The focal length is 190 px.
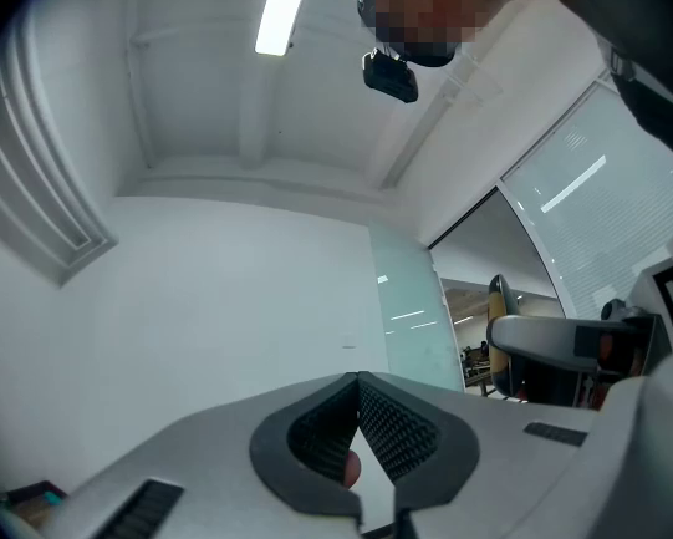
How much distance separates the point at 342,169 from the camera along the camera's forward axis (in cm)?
211.3

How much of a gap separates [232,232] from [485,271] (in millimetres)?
2064

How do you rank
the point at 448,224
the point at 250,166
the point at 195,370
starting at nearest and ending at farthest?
the point at 195,370 < the point at 448,224 < the point at 250,166

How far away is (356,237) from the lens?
1556 millimetres

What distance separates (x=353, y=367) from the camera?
108.7 cm

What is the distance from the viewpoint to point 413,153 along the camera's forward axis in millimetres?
1947

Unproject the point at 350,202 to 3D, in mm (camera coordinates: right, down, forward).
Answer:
(136, -709, 1925)

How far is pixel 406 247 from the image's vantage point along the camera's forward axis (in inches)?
66.58

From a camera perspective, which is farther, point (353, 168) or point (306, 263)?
point (353, 168)

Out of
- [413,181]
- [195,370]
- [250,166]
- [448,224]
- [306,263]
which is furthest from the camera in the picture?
[413,181]

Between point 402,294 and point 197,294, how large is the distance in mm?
1448

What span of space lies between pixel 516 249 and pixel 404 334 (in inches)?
44.54

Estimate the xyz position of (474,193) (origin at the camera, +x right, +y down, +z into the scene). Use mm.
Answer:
(1125, -657, 1272)

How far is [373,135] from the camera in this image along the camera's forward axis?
1.78 m

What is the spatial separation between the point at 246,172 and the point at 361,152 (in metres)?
1.25

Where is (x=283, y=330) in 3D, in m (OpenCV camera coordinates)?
(-0.326, 0.362, 1.080)

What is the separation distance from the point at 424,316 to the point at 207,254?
1.68m

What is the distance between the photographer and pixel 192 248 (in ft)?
3.67

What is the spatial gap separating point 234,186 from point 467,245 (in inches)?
87.98

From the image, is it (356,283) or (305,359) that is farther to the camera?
(356,283)

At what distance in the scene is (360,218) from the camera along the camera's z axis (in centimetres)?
184.9

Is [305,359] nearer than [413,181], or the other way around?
[305,359]

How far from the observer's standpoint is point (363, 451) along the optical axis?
2.759ft
